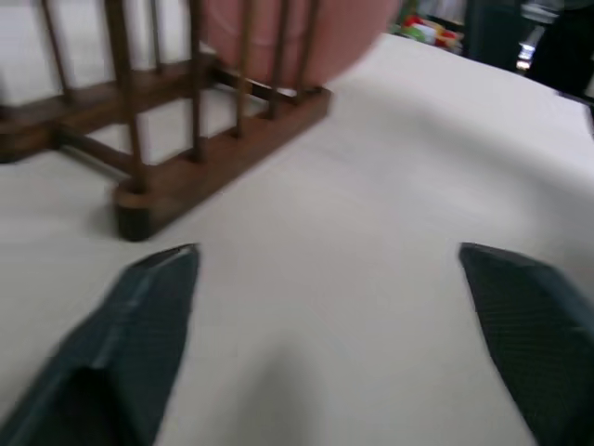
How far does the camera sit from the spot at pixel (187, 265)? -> 0.092 m.
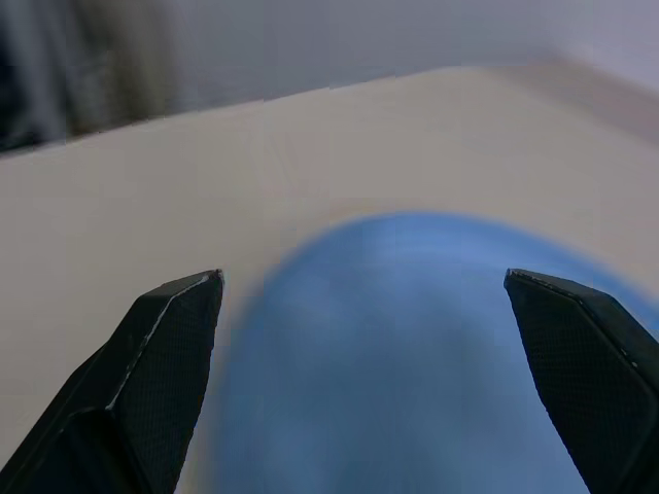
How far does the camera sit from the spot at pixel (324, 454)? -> 0.128 m.
